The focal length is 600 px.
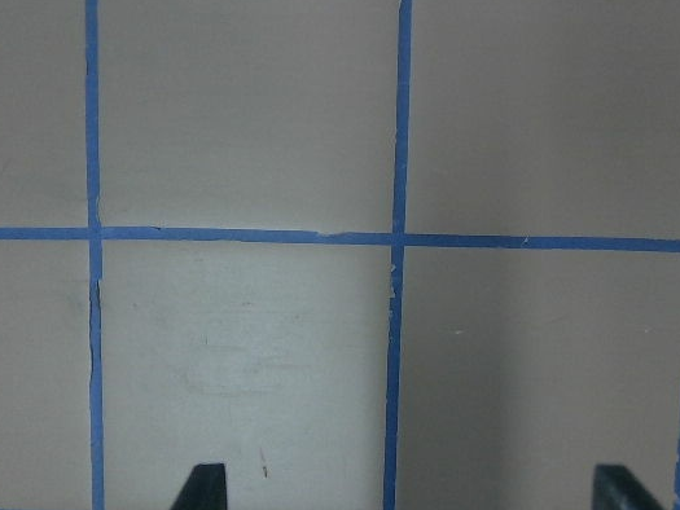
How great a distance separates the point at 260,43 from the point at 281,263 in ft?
0.567

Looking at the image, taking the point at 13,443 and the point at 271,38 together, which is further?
the point at 13,443

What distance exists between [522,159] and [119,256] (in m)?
0.331

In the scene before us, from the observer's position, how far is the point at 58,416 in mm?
501

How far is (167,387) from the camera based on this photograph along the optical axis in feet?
1.627

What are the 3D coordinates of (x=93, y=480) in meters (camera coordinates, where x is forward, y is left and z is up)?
(0.505, 0.205, -0.189)

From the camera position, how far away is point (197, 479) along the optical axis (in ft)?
0.450

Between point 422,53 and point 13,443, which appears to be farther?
point 13,443

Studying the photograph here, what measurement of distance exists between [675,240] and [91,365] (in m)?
0.484

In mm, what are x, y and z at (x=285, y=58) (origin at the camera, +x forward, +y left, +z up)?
(470, 42, 153)

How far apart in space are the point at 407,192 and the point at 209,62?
0.185m

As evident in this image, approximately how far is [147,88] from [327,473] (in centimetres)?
34.3

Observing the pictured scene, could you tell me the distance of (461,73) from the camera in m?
0.467

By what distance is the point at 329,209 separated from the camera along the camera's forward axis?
18.86 inches

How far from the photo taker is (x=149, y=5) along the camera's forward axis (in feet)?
1.542

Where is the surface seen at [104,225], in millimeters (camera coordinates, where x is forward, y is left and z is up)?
(486, 188, 23)

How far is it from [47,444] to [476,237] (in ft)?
1.287

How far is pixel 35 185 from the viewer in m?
0.485

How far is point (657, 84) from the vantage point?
462 millimetres

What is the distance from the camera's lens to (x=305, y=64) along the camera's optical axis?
0.470 m
